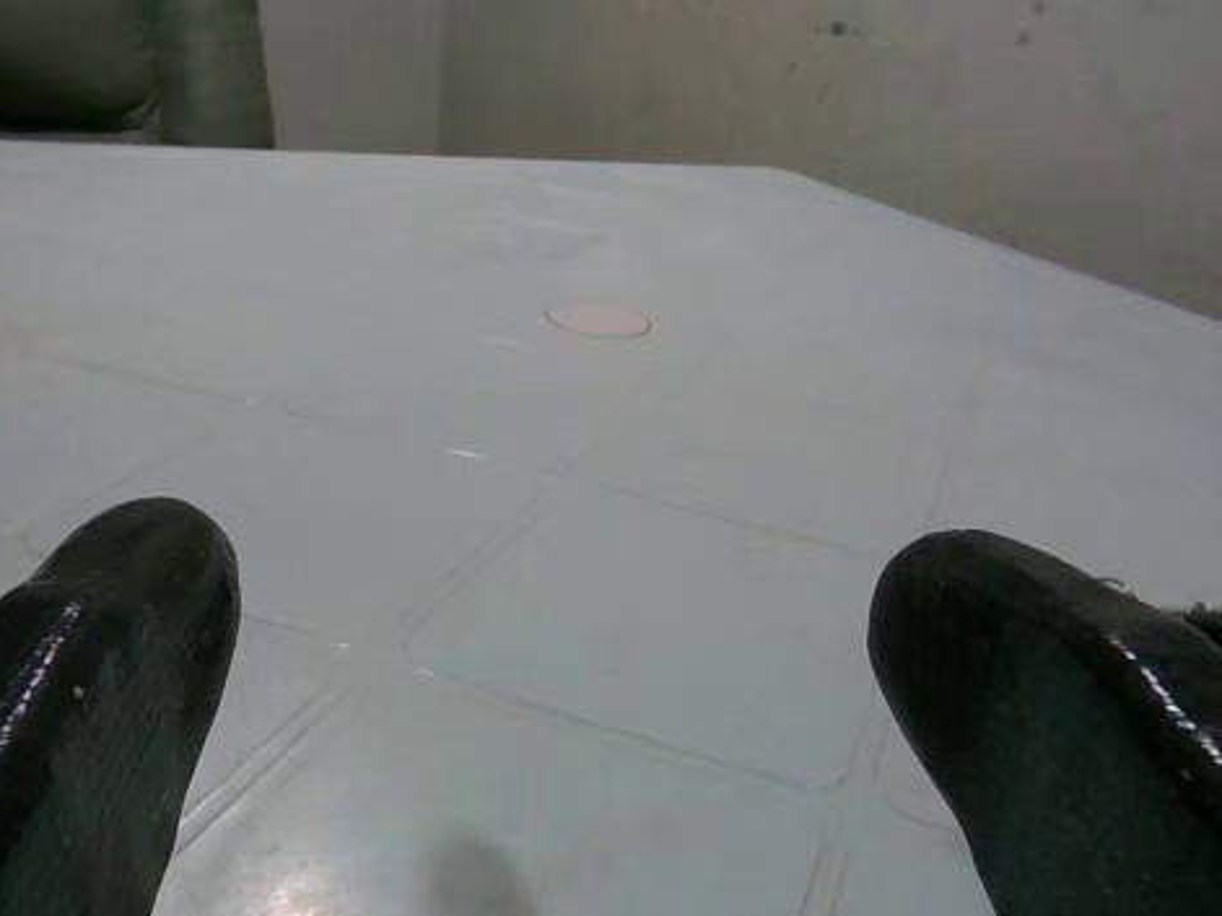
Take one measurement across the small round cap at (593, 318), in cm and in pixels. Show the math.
Real span ≈ 4.9 cm
Endpoints: (548, 313), (651, 326)
Span in the image = sqrt((651 - 548)^2 + (326 - 313)^2) = 104 px
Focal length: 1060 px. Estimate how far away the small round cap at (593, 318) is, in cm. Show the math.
Distance from the camera = focal length * real span / span in the image = 1060 * 4.9 / 104 = 49.9 cm
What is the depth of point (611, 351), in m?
0.465
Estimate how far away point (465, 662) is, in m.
0.256
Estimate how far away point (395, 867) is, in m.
0.198
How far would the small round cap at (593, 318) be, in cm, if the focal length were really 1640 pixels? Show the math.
Distance from the camera = focal length * real span / span in the image = 1640 * 4.9 / 104 = 77.3 cm
